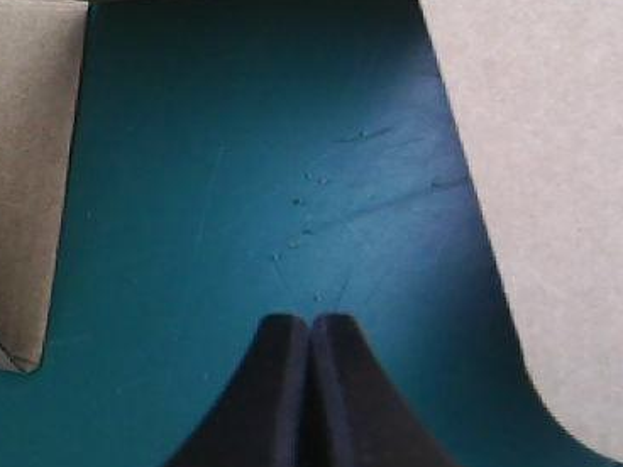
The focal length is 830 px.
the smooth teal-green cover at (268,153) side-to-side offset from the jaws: left 0.4 inches
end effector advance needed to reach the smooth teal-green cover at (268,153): 4.6 inches
